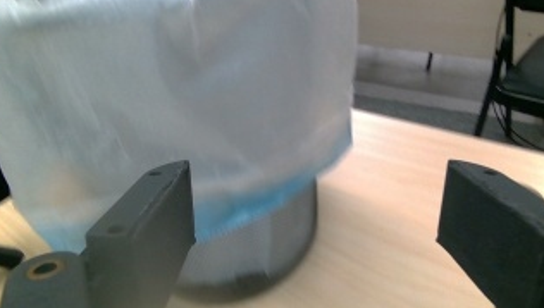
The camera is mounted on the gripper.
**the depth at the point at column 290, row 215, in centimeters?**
about 31.2 centimeters

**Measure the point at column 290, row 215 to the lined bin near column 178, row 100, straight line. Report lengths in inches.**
about 6.3 inches

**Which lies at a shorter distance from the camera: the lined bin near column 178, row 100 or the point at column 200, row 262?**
the lined bin near column 178, row 100

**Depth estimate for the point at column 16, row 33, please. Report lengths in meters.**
about 0.164 meters

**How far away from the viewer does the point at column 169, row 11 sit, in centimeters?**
about 16.1 centimeters

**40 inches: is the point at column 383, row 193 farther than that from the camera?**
no

